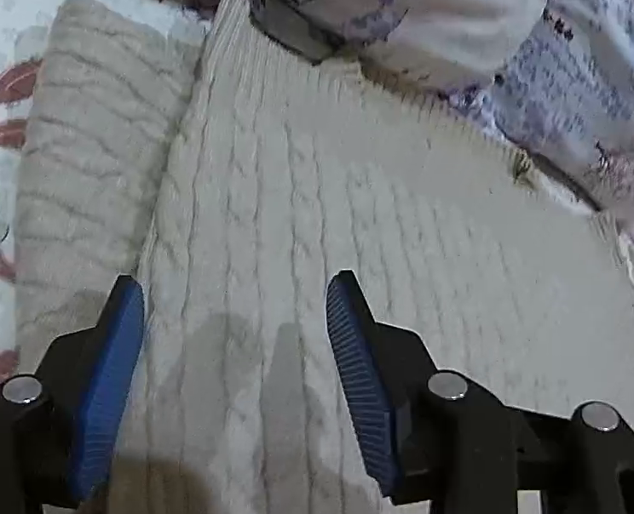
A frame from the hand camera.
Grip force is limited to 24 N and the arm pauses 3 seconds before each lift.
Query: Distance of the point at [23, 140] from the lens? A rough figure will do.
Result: ~13 centimeters
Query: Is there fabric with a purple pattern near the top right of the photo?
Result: Yes, there is.
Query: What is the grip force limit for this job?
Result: 24 N
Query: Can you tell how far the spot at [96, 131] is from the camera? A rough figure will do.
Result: ~14 centimeters
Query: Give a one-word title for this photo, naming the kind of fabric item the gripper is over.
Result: Knitwear
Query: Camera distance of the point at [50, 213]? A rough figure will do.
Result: ~12 centimeters
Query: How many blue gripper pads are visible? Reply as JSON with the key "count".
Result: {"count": 2}
